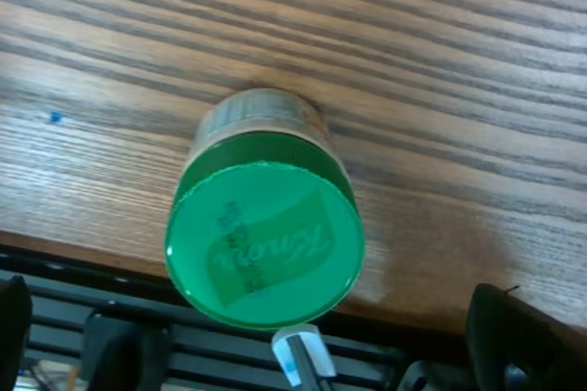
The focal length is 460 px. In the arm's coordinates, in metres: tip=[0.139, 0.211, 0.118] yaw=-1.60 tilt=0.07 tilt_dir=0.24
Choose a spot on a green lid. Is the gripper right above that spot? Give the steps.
Green lid: at (262, 237)
Where the gripper would land: (251, 193)
Gap right in the image ≈ 0.003 m
Gap up in the image ≈ -0.016 m
Image right, in the arm's axes = (cos(yaw), sin(yaw)) = (cos(-1.60), sin(-1.60)) = (-0.029, -1.000)
Image up, in the arm's axes = (-sin(yaw), cos(yaw)) = (1.000, -0.029)
Move = gap right × image right + gap up × image up = 0.003 × (-0.029, -1.000) + (-0.016) × (1.000, -0.029) = (-0.016, -0.003) m
Target = tip + move = (0.139, 0.211) + (-0.016, -0.003) = (0.123, 0.208) m
Length of the move = √((-0.016)² + (-0.003)²) = 0.016 m
Lined up (within 0.02 m)? 0.016 < 0.02, so yes
